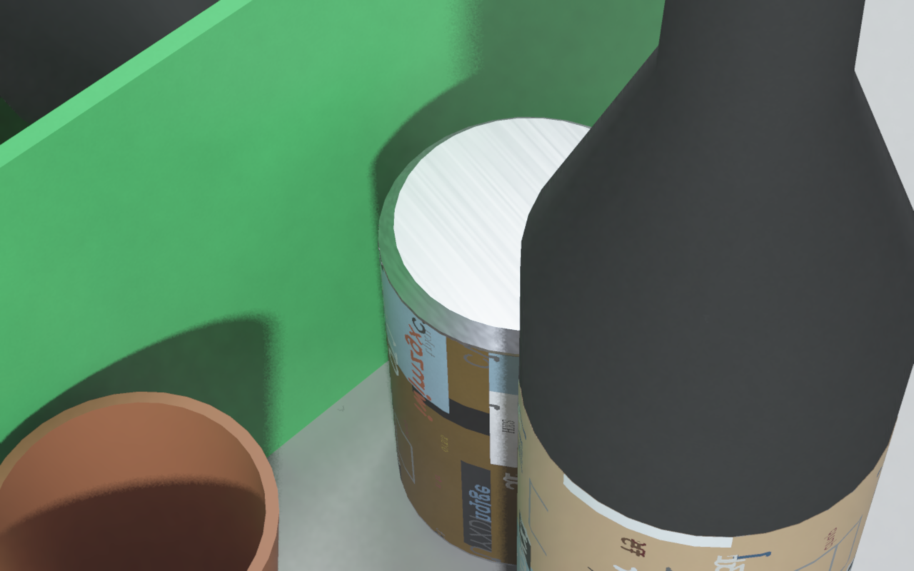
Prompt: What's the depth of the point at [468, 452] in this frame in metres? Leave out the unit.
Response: 0.471

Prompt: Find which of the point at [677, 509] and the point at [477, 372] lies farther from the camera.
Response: point at [477, 372]

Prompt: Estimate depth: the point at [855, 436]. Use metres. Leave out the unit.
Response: 0.335

